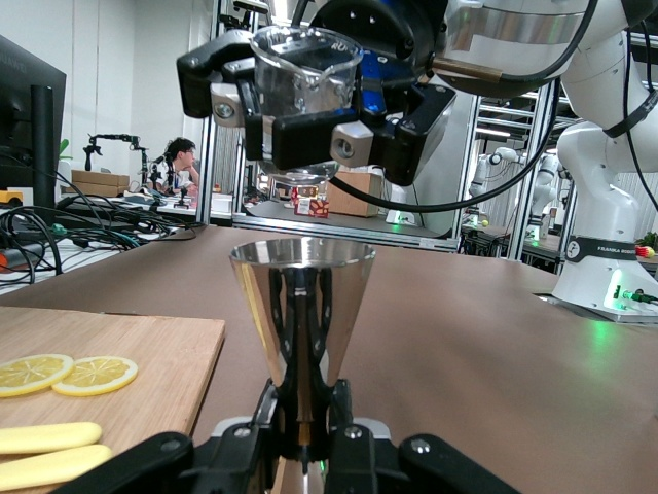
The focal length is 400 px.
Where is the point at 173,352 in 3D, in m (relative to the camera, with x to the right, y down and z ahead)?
(-0.146, 0.092, 0.362)

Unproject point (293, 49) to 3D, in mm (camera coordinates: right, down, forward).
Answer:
(-19, -99, 194)

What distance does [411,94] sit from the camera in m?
0.234

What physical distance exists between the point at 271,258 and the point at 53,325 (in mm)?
366

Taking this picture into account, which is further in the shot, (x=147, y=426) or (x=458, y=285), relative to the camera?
(x=458, y=285)

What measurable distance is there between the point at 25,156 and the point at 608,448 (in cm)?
115.8

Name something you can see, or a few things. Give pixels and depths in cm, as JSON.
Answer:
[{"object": "jigger", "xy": [302, 298], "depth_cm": 10.5}]

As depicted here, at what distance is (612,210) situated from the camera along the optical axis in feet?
2.564

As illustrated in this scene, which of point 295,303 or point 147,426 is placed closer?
point 295,303

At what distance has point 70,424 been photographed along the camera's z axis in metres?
0.233

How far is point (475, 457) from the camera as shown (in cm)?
29.4

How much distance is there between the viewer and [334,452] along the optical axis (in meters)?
0.106

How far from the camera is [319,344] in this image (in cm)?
11.2

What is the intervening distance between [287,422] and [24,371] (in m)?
0.272

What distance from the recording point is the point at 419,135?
0.200 m

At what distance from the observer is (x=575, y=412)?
383 mm

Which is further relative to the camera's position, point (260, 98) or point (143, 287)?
point (143, 287)

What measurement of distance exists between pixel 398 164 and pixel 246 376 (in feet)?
0.848
